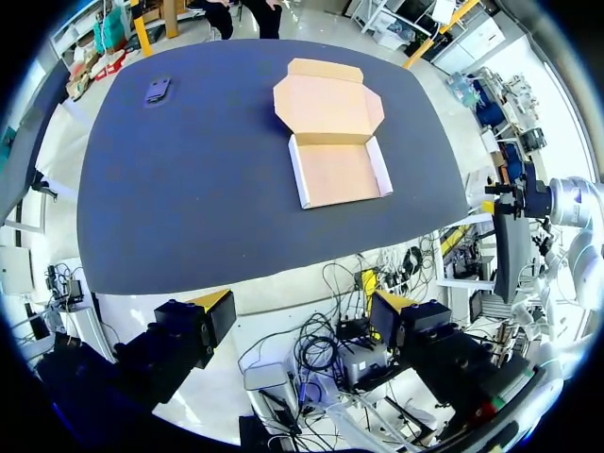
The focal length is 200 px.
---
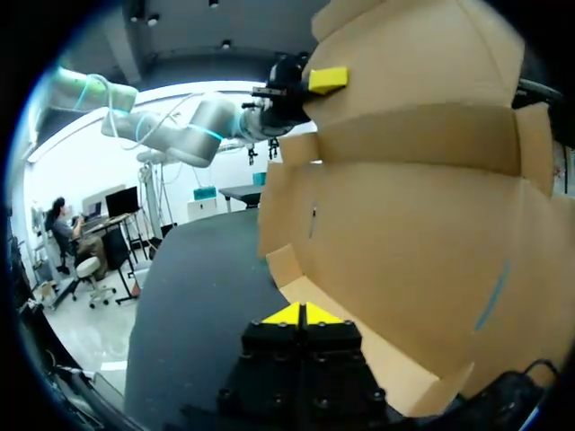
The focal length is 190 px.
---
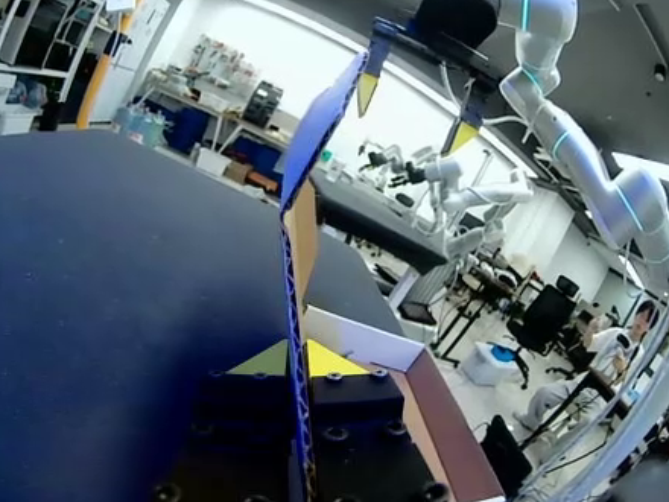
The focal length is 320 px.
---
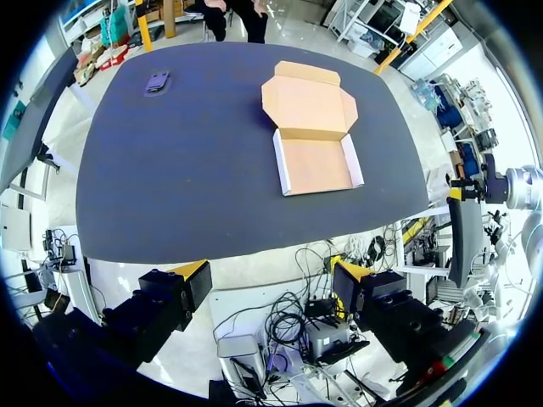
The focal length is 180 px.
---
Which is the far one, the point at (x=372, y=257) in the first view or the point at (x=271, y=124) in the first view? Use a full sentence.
Out of the point at (x=372, y=257) in the first view and the point at (x=271, y=124) in the first view, the one further from the camera is the point at (x=372, y=257) in the first view.
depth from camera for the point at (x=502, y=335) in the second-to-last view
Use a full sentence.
From where the picture was taken, the point at (x=502, y=335) in the second-to-last view is about 399.1 cm away.
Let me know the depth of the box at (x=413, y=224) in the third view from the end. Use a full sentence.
The camera is separated from the box at (x=413, y=224) in the third view from the end by 11.2 cm.
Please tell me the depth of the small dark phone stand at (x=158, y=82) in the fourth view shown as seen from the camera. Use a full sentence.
Seen from the camera, the small dark phone stand at (x=158, y=82) in the fourth view shown lies at a depth of 33.9 cm.
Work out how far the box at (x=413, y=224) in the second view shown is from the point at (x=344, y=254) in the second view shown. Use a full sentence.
The estimated distance from the point at (x=344, y=254) in the second view shown to the box at (x=413, y=224) in the second view shown is 7.6 cm.
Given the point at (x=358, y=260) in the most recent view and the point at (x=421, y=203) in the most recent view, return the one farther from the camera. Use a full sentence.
From the camera's viewpoint, the farther of the point at (x=358, y=260) in the most recent view and the point at (x=421, y=203) in the most recent view is the point at (x=358, y=260) in the most recent view.
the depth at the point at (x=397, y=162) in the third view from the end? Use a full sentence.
The distance from the camera to the point at (x=397, y=162) in the third view from the end comes out to 12.2 cm.
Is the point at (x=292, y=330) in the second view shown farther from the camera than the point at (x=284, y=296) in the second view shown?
no
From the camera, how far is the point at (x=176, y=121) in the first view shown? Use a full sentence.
The point at (x=176, y=121) in the first view shown is at a depth of 33.2 cm.
